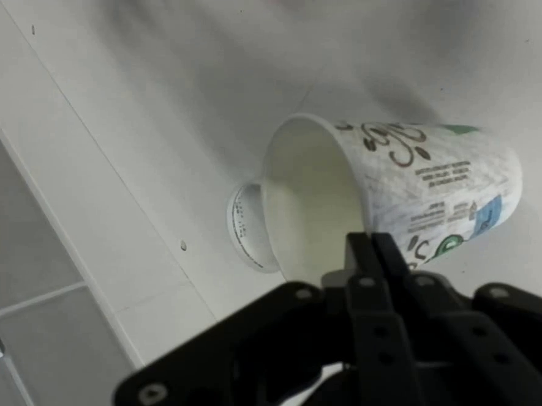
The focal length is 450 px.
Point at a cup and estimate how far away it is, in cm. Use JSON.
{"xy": [414, 181], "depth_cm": 18.8}
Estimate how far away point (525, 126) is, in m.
0.268
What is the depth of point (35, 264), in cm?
49.2
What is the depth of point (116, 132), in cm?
58.4
